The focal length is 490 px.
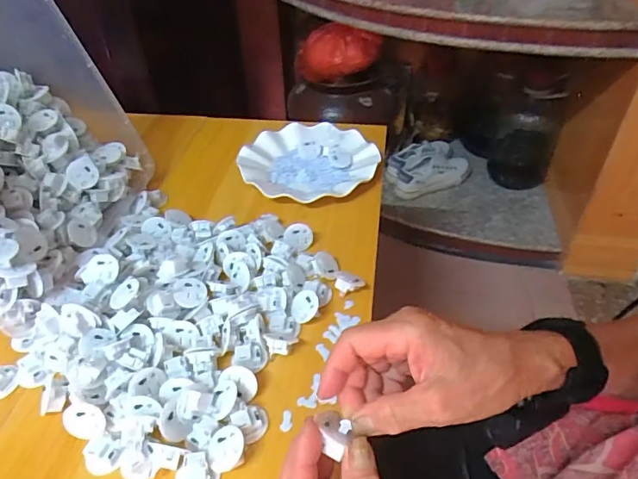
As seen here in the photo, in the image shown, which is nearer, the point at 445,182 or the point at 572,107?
the point at 572,107

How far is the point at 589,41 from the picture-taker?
0.861m

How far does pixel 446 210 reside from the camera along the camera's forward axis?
132.7 cm

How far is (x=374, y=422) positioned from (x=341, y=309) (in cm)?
19.3

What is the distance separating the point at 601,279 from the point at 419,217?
0.456 m

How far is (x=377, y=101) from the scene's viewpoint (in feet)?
4.353

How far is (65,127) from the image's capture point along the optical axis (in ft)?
1.873

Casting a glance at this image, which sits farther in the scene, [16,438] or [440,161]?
[440,161]

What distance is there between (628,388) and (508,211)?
3.391 feet

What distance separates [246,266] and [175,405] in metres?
0.160

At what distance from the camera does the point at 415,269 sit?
4.173 ft

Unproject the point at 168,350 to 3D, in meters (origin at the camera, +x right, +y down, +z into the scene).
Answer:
(-0.137, 0.101, 0.441)

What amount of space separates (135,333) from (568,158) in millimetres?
1196

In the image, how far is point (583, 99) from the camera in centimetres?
115.9

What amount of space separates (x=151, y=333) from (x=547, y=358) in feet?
1.079

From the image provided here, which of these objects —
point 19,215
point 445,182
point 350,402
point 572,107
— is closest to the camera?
point 350,402

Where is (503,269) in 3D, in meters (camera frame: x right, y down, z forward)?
(0.476, 0.077, 1.249)

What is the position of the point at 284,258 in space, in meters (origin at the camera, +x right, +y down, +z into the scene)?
(-0.037, 0.020, 0.519)

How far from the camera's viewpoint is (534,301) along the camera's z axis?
47.11 inches

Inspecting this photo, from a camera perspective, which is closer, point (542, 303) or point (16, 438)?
point (16, 438)

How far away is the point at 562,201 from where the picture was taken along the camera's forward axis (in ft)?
4.407

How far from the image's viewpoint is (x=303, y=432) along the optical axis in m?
0.302

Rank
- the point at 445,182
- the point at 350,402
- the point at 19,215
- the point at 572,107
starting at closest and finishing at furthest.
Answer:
1. the point at 350,402
2. the point at 19,215
3. the point at 572,107
4. the point at 445,182
